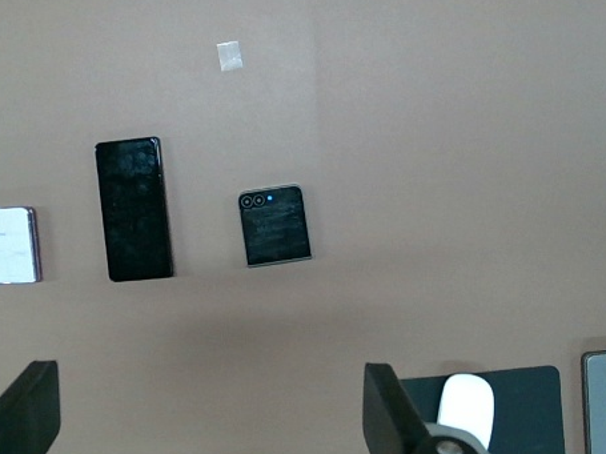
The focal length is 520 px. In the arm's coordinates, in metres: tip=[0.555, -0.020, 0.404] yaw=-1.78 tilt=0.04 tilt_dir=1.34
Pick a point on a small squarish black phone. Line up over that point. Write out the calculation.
Small squarish black phone: pixel (272, 211)
Where the gripper would land: (251, 204)
Offset right in the picture ≈ 0.023 m
Offset up in the picture ≈ -0.007 m
Picture right, in the arm's axes = (cos(yaw), sin(yaw)) = (cos(-1.78), sin(-1.78)) = (-0.208, -0.978)
Picture up, in the arm's axes = (-sin(yaw), cos(yaw)) = (0.978, -0.208)
Move = offset right · picture right + offset up · picture up = 0.023 · (-0.208, -0.978) + (-0.007) · (0.978, -0.208) = (-0.012, -0.021) m
Target = tip + move = (0.555, -0.020) + (-0.012, -0.021) = (0.543, -0.041) m
Length of the move = √((-0.012)² + (-0.021)²) = 0.024 m
Lined up before the move (within 0.02 m)? 0.024 ≥ 0.02, so no
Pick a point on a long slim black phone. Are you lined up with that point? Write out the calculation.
Long slim black phone: pixel (129, 171)
Where the gripper would land: (251, 204)
Offset right in the picture ≈ -0.133 m
Offset up in the picture ≈ 0.039 m
Picture right, in the arm's axes = (cos(yaw), sin(yaw)) = (cos(-1.78), sin(-1.78)) = (-0.208, -0.978)
Picture up, in the arm's axes = (-sin(yaw), cos(yaw)) = (0.978, -0.208)
Move = offset right · picture right + offset up · picture up = -0.133 · (-0.208, -0.978) + 0.039 · (0.978, -0.208) = (0.066, 0.122) m
Target = tip + move = (0.555, -0.020) + (0.066, 0.122) = (0.621, 0.102) m
Length of the move = √(0.066² + 0.122²) = 0.139 m
Lined up (within 0.02 m)? 0.139 ≥ 0.02, so no
